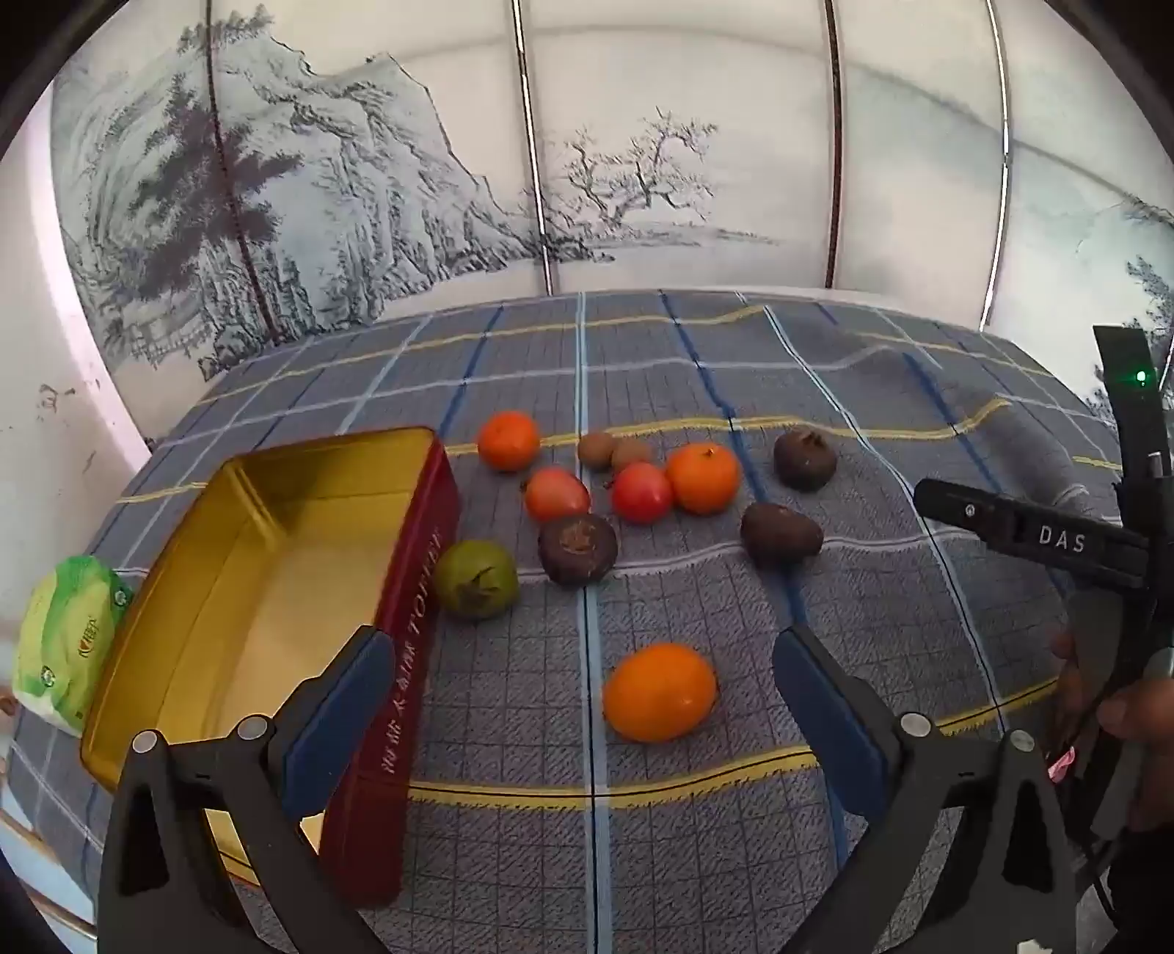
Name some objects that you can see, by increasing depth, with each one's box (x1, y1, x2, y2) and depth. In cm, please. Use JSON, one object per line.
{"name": "orange fruit", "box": [602, 642, 717, 743], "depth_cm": 13.9}
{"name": "green fruit", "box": [434, 540, 519, 620], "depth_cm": 18.3}
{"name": "dark brown avocado", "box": [740, 503, 823, 567], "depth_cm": 19.2}
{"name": "orange fruit", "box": [666, 443, 741, 515], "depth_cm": 22.3}
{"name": "red tomato", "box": [524, 467, 591, 523], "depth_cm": 22.5}
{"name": "red tomato", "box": [611, 462, 674, 525], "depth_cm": 22.5}
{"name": "orange fruit", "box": [477, 411, 541, 473], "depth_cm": 26.4}

